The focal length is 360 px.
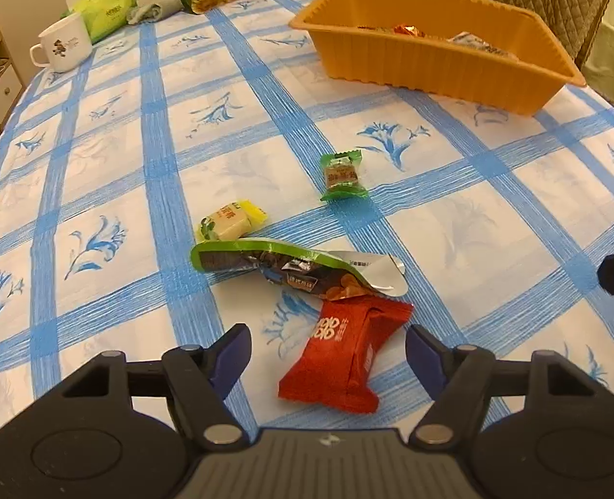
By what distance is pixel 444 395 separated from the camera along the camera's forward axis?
2.84 inches

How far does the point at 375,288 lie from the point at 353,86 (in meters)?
0.232

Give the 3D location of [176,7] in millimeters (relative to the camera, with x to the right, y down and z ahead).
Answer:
(-244, -433, 514)

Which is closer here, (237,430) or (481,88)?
(237,430)

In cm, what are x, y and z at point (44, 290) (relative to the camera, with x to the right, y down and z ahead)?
(-19.7, 3.1, 21.7)

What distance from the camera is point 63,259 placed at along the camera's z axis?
0.231 metres

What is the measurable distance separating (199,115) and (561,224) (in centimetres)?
32.2

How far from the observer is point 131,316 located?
0.202 metres

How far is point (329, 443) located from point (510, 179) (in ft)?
0.835

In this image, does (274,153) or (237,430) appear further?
(274,153)

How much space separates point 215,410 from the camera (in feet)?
0.226

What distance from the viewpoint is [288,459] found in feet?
0.179

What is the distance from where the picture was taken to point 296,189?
24.8 cm

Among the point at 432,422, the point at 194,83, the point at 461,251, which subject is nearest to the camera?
the point at 432,422

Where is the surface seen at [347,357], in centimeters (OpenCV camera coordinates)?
(1.8, 4.7, 15.4)

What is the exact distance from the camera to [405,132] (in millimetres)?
277

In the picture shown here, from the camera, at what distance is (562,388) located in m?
0.071

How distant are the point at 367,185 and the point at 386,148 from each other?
0.044m

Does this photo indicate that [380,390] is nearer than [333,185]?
Yes

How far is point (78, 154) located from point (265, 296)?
26.3 cm

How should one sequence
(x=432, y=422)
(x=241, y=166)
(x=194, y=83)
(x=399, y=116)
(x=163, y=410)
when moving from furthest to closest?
1. (x=194, y=83)
2. (x=399, y=116)
3. (x=241, y=166)
4. (x=163, y=410)
5. (x=432, y=422)

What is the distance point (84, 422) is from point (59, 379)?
0.172 meters

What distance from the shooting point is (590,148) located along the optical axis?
264 millimetres
